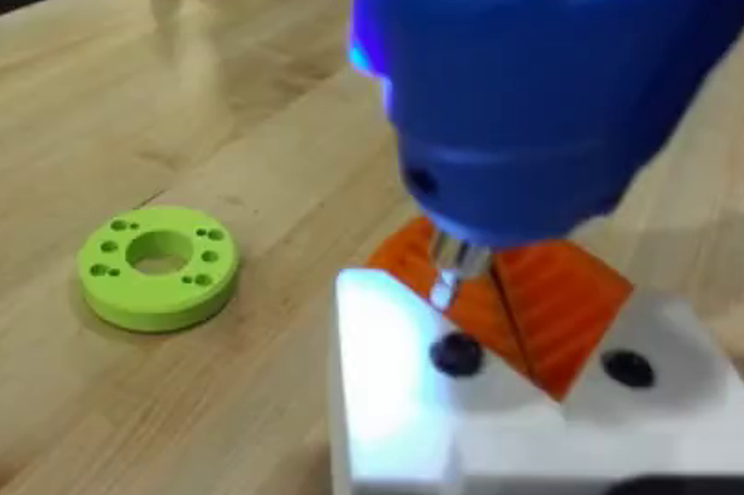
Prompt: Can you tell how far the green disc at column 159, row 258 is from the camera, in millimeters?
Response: ~404 mm

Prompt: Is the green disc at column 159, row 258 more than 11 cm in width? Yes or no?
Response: No

